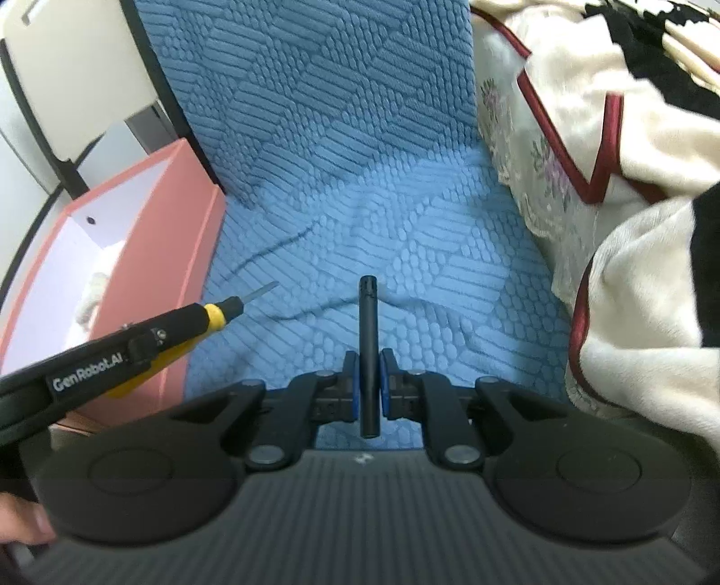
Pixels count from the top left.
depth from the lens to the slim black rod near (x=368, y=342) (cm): 14.4
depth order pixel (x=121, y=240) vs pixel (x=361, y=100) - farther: pixel (x=121, y=240)
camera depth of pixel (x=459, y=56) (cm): 30.4
